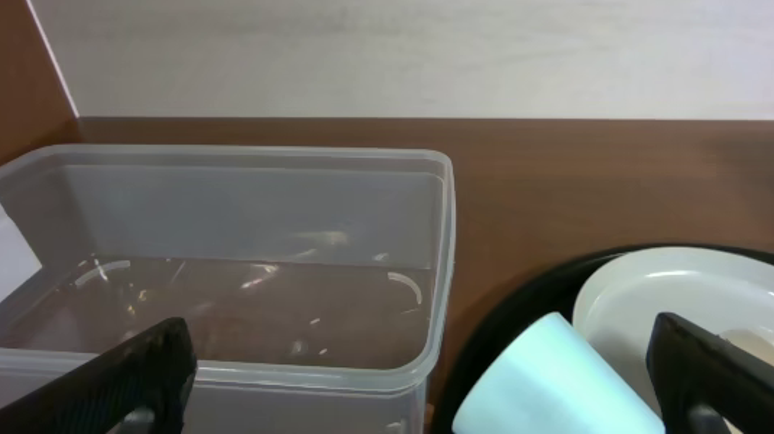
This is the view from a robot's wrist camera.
* **gripper centering move for the light blue cup (mm):** 53 right, 95 down
* **lateral correction for the plate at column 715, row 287:** right
* **forward reach from the gripper tips to the light blue cup (mm):** 65
* **fingertips to the plate along approach axis (mm):** 192
